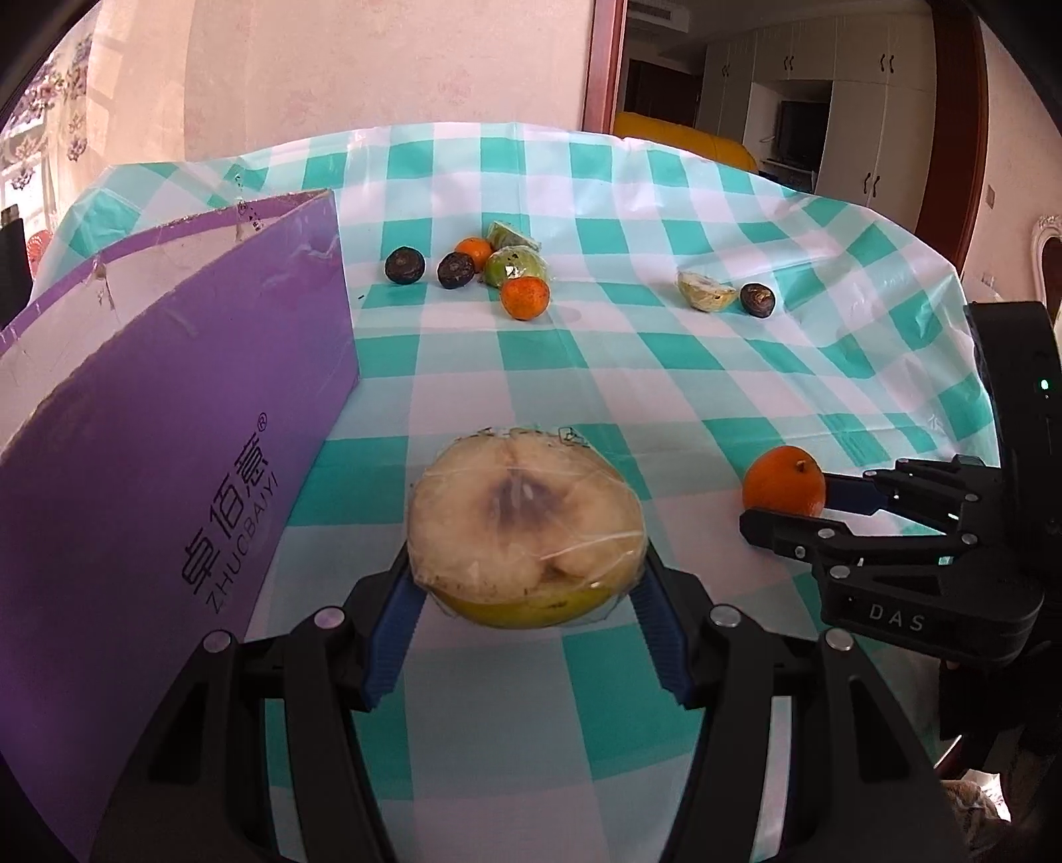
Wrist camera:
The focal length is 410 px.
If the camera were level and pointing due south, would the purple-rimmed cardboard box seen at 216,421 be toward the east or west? east
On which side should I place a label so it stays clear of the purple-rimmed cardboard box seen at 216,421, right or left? right
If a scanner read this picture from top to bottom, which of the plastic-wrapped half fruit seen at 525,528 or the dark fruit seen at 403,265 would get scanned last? the plastic-wrapped half fruit
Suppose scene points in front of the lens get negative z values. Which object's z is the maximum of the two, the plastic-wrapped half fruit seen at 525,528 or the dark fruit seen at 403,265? the plastic-wrapped half fruit
